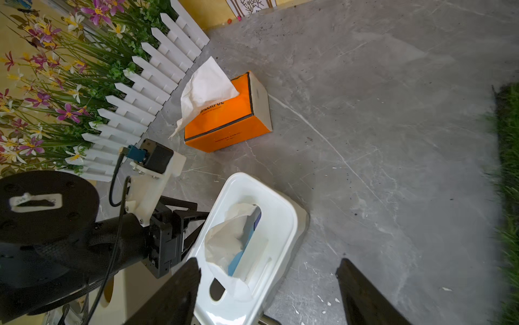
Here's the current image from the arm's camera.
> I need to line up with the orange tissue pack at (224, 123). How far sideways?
left 2.8 in
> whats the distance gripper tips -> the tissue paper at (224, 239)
about 5.8 in
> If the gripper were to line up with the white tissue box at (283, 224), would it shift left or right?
right
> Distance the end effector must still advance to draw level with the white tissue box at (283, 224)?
about 4.5 in
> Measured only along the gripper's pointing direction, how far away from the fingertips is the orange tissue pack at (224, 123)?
about 9.8 in
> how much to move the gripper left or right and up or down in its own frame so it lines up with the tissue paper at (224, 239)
left 2.0 in, down 3.7 in
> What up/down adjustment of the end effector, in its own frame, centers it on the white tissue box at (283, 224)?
down 3.3 in
